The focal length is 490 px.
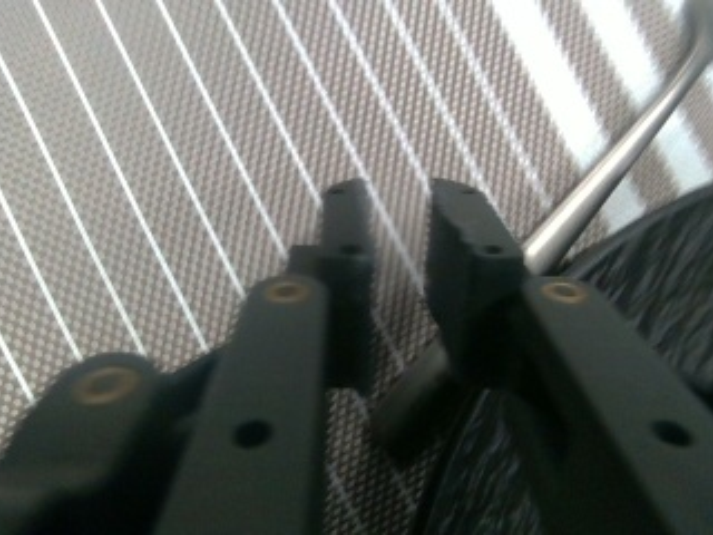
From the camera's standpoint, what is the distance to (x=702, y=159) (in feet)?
0.398

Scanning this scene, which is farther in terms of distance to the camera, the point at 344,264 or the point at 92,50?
the point at 92,50

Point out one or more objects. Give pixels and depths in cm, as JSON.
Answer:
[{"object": "round mat", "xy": [698, 293], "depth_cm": 10.0}]

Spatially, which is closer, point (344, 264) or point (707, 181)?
point (344, 264)

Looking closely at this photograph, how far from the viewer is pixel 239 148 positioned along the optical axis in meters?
0.110

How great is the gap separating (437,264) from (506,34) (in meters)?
0.066

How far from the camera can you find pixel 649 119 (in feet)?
0.395

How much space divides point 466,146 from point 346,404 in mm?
66

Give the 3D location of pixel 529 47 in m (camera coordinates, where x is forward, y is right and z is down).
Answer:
(0.119, 0.043, -0.055)

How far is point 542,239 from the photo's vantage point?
0.114 m

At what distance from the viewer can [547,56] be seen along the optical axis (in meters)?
0.119

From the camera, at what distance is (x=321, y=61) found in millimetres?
113

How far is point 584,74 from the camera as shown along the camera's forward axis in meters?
0.120

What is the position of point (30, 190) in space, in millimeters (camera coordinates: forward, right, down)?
(104, -70, -17)

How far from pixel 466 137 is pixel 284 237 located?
50mm

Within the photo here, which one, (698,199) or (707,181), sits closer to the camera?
(698,199)

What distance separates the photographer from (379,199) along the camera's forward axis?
11.2cm

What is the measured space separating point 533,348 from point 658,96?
0.092 meters
